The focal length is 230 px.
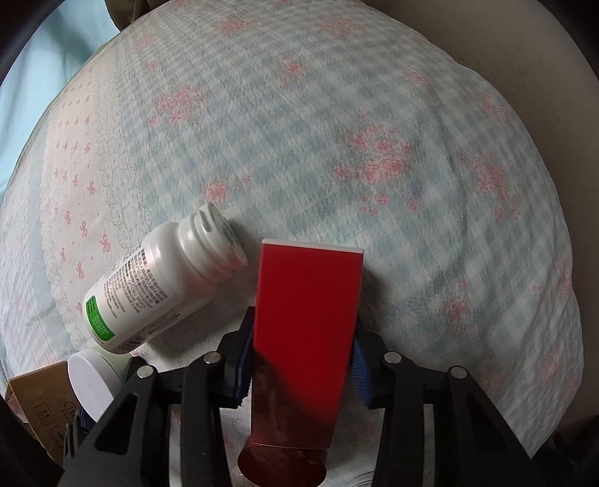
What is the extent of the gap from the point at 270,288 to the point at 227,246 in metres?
0.03

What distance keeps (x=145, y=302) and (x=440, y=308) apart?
0.16 meters

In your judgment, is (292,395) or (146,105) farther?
(146,105)

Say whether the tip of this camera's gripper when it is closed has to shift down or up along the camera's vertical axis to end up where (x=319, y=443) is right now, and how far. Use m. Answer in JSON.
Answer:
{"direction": "down", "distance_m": 0.057}

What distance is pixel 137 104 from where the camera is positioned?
0.14 metres

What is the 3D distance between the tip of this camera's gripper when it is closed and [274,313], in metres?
0.04

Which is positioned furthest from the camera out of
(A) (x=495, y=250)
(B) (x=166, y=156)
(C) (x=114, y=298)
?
(B) (x=166, y=156)

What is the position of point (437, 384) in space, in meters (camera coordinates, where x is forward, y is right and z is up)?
(0.061, 0.049, -0.046)

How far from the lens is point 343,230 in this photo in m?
0.12

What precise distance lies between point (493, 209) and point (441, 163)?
0.171 feet

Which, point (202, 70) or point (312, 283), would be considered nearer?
point (312, 283)

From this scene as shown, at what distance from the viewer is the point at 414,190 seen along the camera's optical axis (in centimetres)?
11.9

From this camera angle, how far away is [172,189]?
5.20 inches

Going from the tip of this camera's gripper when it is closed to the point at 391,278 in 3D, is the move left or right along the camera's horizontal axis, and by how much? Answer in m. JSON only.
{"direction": "right", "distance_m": 0.050}

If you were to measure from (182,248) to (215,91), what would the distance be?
0.13 metres

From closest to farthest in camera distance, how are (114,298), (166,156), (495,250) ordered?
(114,298), (495,250), (166,156)

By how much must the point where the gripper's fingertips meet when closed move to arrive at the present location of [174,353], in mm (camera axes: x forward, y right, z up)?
(0, -86, -30)

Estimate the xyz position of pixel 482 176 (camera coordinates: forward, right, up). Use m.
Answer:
(0.116, 0.129, 0.056)

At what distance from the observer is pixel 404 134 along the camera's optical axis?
120 mm

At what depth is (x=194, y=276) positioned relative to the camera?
96mm

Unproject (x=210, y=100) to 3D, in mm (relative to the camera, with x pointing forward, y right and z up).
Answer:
(133, -66, 115)

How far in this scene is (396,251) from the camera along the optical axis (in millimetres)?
120

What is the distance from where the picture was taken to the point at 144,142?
13.5cm

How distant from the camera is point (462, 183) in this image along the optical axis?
0.12 m

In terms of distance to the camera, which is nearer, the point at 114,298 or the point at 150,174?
the point at 114,298

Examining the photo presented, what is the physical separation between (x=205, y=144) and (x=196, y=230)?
75 millimetres

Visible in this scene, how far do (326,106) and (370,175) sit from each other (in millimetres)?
56
